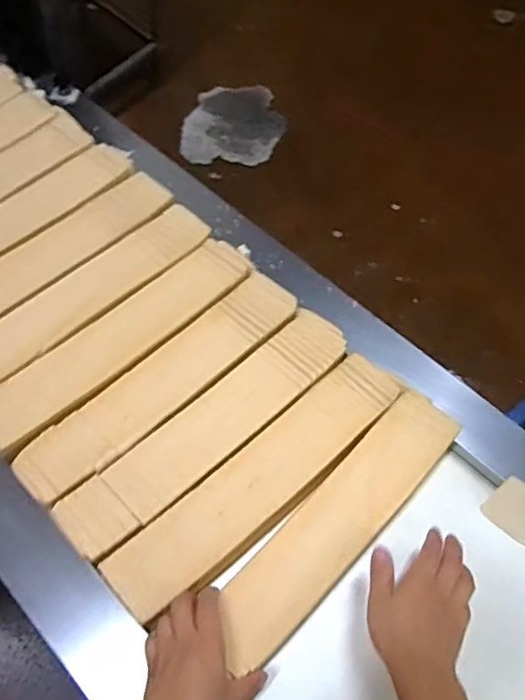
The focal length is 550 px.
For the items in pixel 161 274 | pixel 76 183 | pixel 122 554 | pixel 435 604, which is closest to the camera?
pixel 435 604

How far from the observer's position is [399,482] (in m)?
0.582

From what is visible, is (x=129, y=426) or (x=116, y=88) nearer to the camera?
(x=129, y=426)

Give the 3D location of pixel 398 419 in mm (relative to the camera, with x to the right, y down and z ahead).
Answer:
(151, 80, 627)

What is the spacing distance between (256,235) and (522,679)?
2.130ft

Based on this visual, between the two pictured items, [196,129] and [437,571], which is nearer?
[437,571]

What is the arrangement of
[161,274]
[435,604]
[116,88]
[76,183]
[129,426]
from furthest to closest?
[116,88]
[76,183]
[161,274]
[129,426]
[435,604]

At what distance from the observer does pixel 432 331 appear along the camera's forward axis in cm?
193.2

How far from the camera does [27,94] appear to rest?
918mm

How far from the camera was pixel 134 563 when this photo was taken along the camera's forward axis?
52.9cm

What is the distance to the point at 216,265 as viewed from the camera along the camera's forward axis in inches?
29.29

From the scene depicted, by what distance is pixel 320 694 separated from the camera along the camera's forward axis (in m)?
0.520

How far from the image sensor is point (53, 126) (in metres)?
0.873

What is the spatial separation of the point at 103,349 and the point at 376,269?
1495 mm

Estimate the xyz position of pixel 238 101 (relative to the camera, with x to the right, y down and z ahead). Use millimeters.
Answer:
(-101, -961, 2314)

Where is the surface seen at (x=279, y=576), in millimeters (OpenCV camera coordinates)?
(16, 222, 523)

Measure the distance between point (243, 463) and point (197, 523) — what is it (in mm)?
82

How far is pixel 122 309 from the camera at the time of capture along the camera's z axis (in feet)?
2.303

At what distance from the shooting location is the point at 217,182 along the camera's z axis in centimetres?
209.8

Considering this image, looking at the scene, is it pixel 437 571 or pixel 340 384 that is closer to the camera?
pixel 437 571

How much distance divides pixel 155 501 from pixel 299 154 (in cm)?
198.9

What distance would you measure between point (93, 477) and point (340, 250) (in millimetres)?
1615

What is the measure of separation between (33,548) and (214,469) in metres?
0.217
